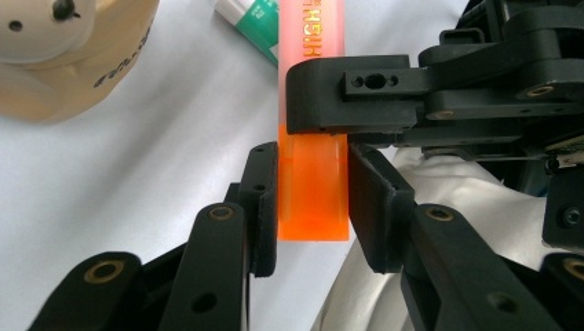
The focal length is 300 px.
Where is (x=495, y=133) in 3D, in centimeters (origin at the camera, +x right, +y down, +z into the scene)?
(8.0, -1.3, 11.7)

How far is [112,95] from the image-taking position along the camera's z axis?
0.452ft

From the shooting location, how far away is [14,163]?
11.9 centimetres

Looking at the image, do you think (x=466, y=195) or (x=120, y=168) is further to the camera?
(x=466, y=195)

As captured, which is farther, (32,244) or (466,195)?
(466,195)

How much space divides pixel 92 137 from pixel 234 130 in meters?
0.068

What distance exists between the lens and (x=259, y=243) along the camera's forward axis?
2.95 inches

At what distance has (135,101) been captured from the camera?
0.469 feet

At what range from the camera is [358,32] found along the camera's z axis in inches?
9.03

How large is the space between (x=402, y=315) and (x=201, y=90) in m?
0.211

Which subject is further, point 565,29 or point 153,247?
point 153,247

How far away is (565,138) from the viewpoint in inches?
4.31

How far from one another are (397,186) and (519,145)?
0.297ft

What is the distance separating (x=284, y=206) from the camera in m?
0.092

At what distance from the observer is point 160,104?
14.9cm

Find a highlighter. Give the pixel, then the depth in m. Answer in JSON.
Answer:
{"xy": [313, 33], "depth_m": 0.094}

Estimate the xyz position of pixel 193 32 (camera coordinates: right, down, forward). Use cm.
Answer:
(-5.3, -7.1, 15.9)

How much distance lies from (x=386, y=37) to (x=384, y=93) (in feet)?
0.651
